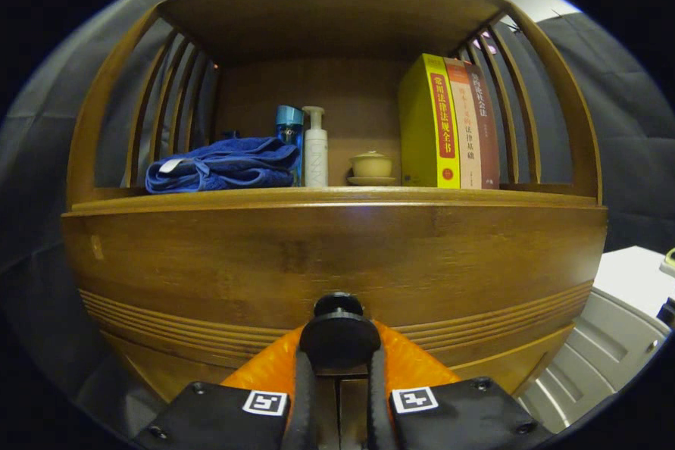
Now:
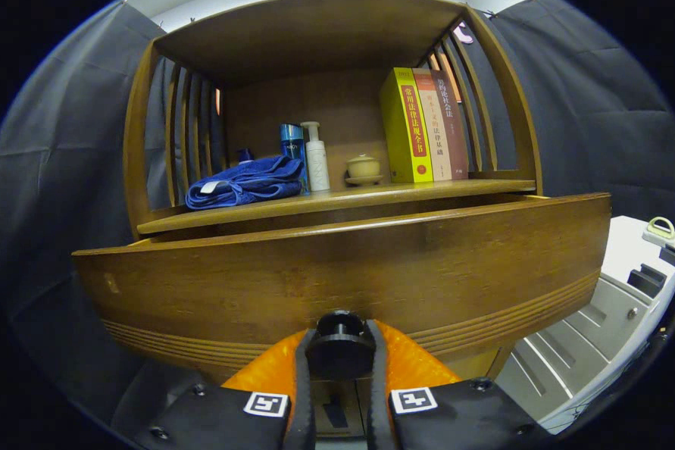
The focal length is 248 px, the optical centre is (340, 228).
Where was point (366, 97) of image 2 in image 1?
[382, 89]
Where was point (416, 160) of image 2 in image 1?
[442, 161]
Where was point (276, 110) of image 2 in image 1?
[278, 95]
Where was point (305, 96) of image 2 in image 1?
[313, 82]
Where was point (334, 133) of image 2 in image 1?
[341, 126]
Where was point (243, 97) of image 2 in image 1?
[242, 77]
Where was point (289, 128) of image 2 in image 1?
[287, 110]
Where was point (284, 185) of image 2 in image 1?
[268, 171]
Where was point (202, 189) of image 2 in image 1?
[162, 167]
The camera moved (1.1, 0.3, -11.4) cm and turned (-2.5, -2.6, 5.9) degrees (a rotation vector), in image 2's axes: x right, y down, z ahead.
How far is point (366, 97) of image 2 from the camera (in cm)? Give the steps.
In image 1: (382, 89)
Lens distortion: too large to triangulate
Estimated depth ≈ 58.5 cm
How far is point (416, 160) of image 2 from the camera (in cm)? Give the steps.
In image 1: (442, 161)
Lens distortion: too large to triangulate
Estimated depth ≈ 43.9 cm
